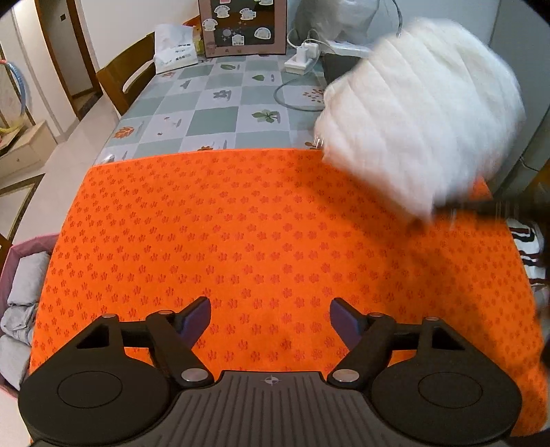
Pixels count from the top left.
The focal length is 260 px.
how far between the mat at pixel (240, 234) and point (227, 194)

Straight line: 0.071 meters.

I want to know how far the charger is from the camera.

Around 0.565 meters.

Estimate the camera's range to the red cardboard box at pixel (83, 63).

I don't see a red cardboard box.

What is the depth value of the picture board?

The picture board sits about 0.603 meters away.

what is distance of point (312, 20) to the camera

0.620 meters or so.

